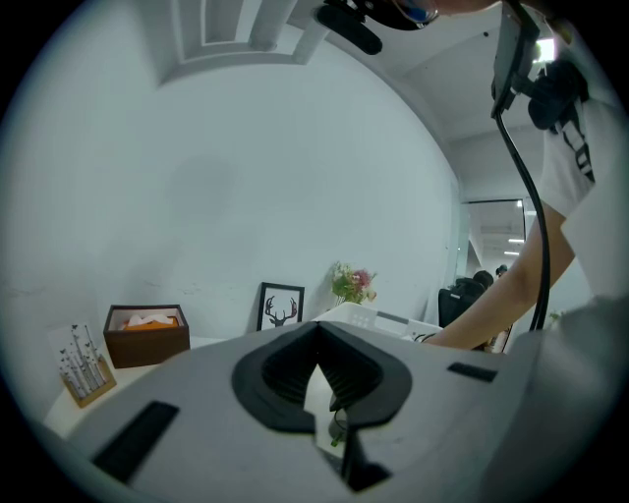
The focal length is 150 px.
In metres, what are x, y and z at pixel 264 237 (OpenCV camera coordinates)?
(-0.146, -0.037, 0.425)

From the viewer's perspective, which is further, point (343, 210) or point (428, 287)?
point (428, 287)

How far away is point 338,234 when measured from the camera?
0.540m

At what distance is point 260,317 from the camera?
405 mm

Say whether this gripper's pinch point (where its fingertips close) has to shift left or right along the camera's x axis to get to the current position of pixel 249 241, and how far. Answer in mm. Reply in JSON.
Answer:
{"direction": "left", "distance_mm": 195}

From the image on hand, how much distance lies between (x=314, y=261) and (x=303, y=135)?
0.462 m

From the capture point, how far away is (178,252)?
12.47 inches

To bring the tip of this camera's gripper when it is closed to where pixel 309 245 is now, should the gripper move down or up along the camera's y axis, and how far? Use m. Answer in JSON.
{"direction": "up", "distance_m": 0.069}

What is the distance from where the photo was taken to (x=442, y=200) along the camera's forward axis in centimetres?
105.3

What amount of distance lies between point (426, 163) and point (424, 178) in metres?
0.178

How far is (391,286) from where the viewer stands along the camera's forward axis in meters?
0.710

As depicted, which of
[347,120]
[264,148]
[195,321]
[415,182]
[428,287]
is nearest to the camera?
[195,321]

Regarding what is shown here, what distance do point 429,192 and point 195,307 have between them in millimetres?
1472

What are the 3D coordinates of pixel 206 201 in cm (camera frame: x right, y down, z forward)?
(-29.6, -13.2, 34.7)

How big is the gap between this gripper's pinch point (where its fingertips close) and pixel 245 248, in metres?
0.361

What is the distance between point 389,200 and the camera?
0.675 meters

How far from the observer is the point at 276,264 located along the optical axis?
0.444 meters

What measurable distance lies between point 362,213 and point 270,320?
20.65 inches

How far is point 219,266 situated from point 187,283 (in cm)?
10.5

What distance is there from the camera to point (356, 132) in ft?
1.868

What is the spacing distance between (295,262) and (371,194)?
1.474 ft

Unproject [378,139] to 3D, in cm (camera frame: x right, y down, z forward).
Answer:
(34.1, -58.1, 64.1)

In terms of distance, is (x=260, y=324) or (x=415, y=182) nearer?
(x=260, y=324)

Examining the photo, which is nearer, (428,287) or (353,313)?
(353,313)

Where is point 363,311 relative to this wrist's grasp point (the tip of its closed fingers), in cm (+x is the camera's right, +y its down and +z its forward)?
(11.6, 10.4, 23.9)

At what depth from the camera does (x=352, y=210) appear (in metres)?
0.566

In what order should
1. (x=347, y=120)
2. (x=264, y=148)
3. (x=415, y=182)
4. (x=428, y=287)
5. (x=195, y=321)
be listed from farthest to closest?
(x=428, y=287) > (x=415, y=182) > (x=347, y=120) > (x=264, y=148) > (x=195, y=321)
